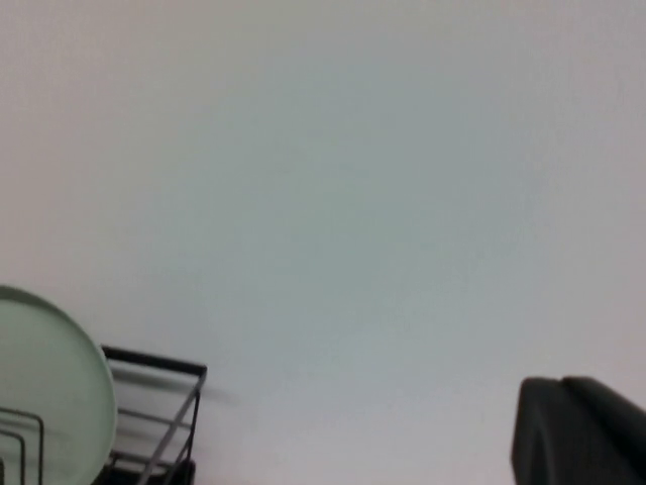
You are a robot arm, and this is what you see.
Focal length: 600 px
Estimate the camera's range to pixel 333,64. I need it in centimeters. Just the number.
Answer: 52.3
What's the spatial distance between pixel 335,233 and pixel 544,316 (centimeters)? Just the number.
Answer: 19.8
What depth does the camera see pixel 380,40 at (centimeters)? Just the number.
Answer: 52.0
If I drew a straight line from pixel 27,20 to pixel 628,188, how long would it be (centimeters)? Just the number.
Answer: 52.7
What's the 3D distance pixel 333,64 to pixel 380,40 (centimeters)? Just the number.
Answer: 4.4
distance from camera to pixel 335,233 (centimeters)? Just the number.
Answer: 53.0
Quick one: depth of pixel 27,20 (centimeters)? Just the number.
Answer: 51.2
